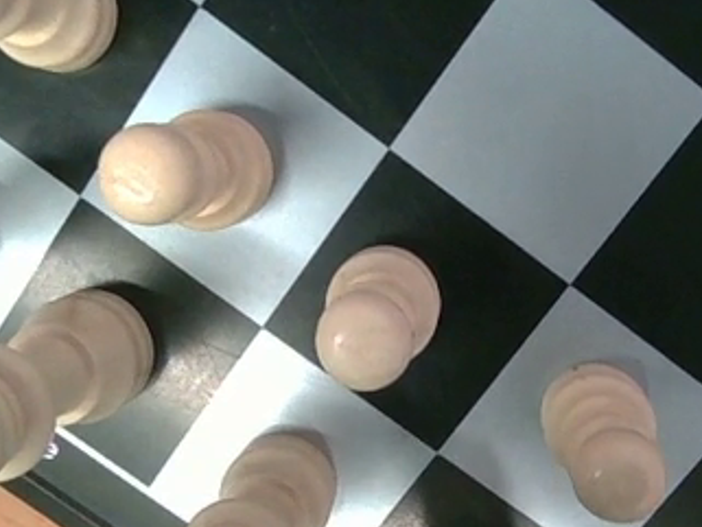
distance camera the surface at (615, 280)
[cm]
11.8 cm.
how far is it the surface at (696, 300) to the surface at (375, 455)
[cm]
5.2 cm.
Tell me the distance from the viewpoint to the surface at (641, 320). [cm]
11.8 cm.
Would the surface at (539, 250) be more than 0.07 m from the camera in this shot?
Yes.
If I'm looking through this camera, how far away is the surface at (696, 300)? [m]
0.116 m.
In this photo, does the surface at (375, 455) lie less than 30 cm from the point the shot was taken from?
Yes.
